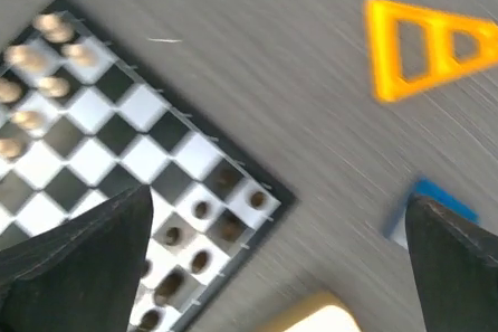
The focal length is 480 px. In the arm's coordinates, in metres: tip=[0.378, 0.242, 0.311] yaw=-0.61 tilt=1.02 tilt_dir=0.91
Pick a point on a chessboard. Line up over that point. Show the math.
Chessboard: at (67, 129)
Where the gripper would land: (256, 211)
Error right in the image: about -0.165 m
Error up in the image: about 0.069 m
Image right, in the arm's axes = (cos(yaw), sin(yaw)) = (cos(-0.61), sin(-0.61)) = (0.820, -0.573)
Image up, in the arm's axes = (-sin(yaw), cos(yaw)) = (0.573, 0.820)
Move = error right * image right + error up * image up = -0.165 * (0.820, -0.573) + 0.069 * (0.573, 0.820) = (-0.096, 0.151) m
Goal = tip + move = (0.378, 0.242) + (-0.096, 0.151) = (0.282, 0.393) m
Distance to move = sqrt((-0.096)^2 + 0.151^2) = 0.179 m
Lined up before moving (within 0.02 m)? 0.179 >= 0.02, so no
